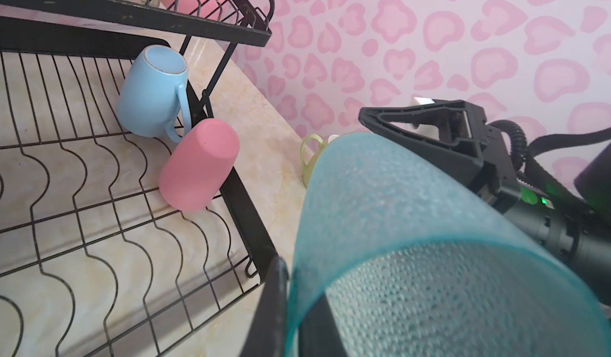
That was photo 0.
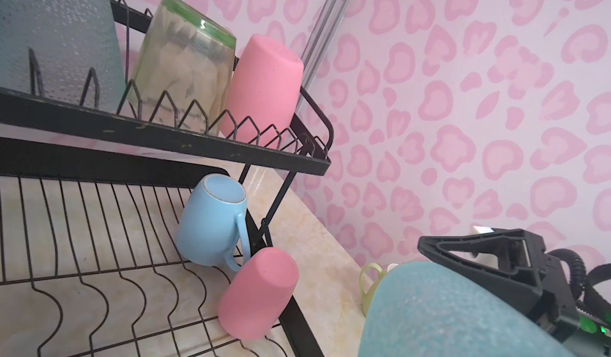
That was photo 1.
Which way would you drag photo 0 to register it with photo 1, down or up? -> down
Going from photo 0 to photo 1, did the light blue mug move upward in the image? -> no
